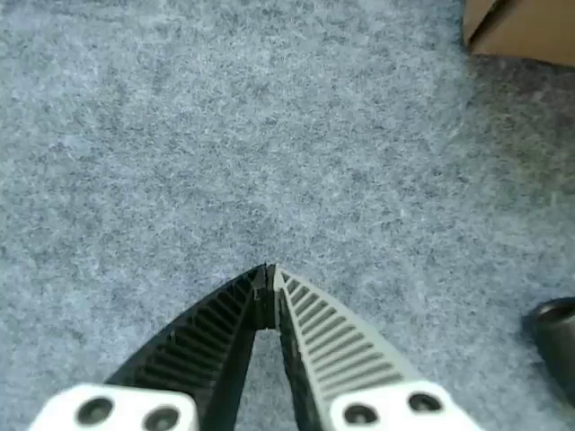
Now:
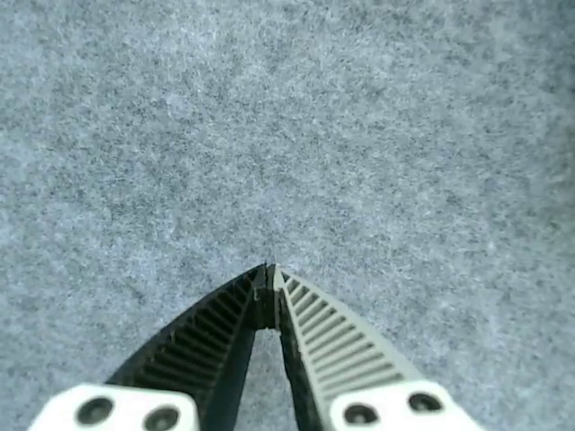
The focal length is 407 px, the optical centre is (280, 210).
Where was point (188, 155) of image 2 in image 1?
[96, 191]
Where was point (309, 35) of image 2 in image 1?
[186, 49]
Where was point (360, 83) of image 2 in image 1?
[245, 84]
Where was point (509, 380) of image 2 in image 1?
[452, 340]
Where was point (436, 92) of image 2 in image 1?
[319, 76]
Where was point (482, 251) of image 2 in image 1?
[396, 220]
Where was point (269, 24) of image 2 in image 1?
[147, 48]
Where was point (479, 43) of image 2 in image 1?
[351, 18]
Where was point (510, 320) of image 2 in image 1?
[439, 281]
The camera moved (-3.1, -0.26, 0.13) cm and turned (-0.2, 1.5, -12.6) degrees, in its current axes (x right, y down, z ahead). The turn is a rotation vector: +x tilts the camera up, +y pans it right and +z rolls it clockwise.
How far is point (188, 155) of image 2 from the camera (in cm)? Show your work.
Match in image 1: (96, 191)
Lens distortion: small
Without the rotation = (96, 191) rotated by (0.2, -1.5, 12.6) degrees = (92, 148)
Parallax in x = 92 - 188 = -96 px
Pixels from centre = 92 - 280 = -188 px
Depth = (focal length * move right - pixels from centre * move ahead) / parallax = (407 * (-3.1) - (-188) * 0.13) / (-96) = (-1261.7 - (-24.44)) / (-96) = -1237.26 / (-96) = 12.9 cm
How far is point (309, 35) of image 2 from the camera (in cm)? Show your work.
Match in image 1: (186, 49)
Lens distortion: small
Without the rotation = (186, 49) rotated by (0.2, -1.5, 12.6) degrees = (213, 29)
Parallax in x = 213 - 309 = -96 px
Pixels from centre = 213 - 280 = -67 px
Depth = (focal length * move right - pixels from centre * move ahead) / parallax = (407 * (-3.1) - (-67) * 0.13) / (-96) = (-1261.7 - (-8.71)) / (-96) = -1252.99 / (-96) = 13.1 cm
